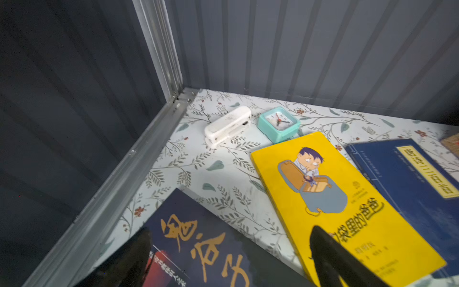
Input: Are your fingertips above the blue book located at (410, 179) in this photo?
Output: No.
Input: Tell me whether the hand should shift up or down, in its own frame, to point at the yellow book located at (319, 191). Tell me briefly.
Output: Move down.
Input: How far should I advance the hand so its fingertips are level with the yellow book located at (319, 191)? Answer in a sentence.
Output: Ignoring sideways offset, the yellow book located at (319, 191) is ahead of the fingertips along the gripper's pointing direction by 12.0 cm.
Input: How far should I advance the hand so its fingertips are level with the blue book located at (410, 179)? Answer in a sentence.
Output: Ignoring sideways offset, the blue book located at (410, 179) is ahead of the fingertips along the gripper's pointing direction by 14.0 cm.
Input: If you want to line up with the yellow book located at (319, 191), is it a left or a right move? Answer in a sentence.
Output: The yellow book located at (319, 191) is positioned to the gripper's right.
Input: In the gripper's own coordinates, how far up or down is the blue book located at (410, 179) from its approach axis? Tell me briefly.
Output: It's 7.6 cm down in the gripper's frame.
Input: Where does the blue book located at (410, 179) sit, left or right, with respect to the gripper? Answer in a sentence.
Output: In the photo, the blue book located at (410, 179) is found to the right of the gripper.
